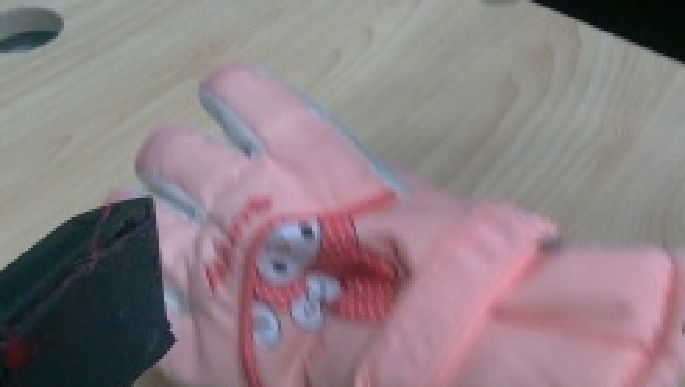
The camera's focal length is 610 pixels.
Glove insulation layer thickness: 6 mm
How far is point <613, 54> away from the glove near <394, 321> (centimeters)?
Between point <613, 54> and the glove near <394, 321>, the distance is 31.8 cm.
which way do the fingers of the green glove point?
The glove is pink, not green; fingers point to the upper left.
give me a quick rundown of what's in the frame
A pink padded glove with a cartoon face design and a wrist strap lies on a light wood-grain surface. A dark, angular piece sticks in from the left edge, and there's a round hole in the surface at the top left. The image is a bit blurry.
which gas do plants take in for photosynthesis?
Carbon dioxide
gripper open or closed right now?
Can't tell, only one dark piece is visible.
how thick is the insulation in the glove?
The insulation layer is 6 mm thick.
